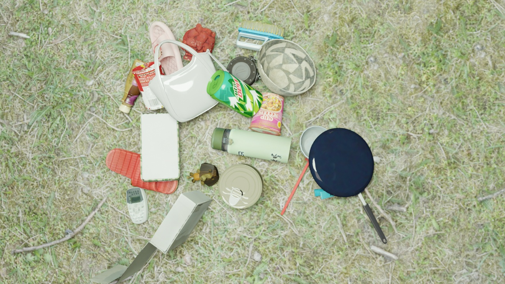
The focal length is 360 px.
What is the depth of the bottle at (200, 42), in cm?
107.3
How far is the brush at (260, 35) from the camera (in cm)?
106.4
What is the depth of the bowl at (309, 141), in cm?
105.0
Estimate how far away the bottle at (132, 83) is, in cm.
110.7
